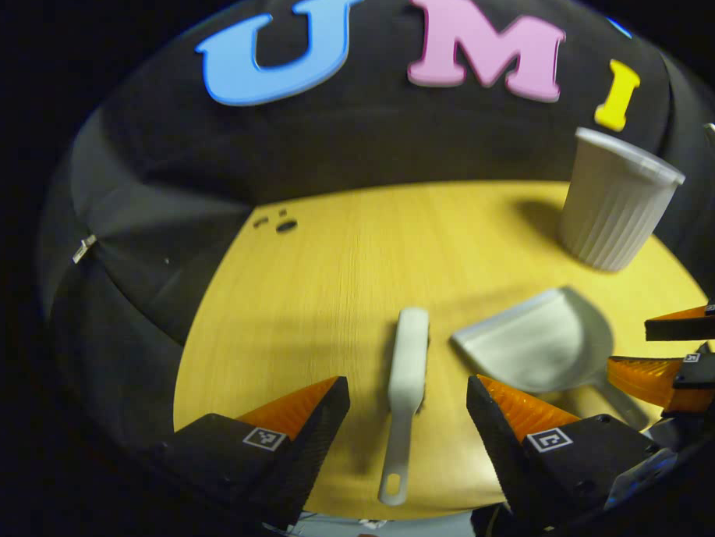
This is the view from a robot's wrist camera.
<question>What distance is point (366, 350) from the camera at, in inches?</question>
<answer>~12.7 in</answer>
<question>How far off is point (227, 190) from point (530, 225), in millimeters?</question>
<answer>~792 mm</answer>
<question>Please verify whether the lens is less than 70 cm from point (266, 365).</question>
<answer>yes</answer>
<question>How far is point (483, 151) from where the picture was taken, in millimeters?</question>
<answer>~518 mm</answer>
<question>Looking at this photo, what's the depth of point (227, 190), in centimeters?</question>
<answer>~61.2 cm</answer>
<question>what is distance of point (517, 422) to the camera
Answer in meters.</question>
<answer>~0.075 m</answer>
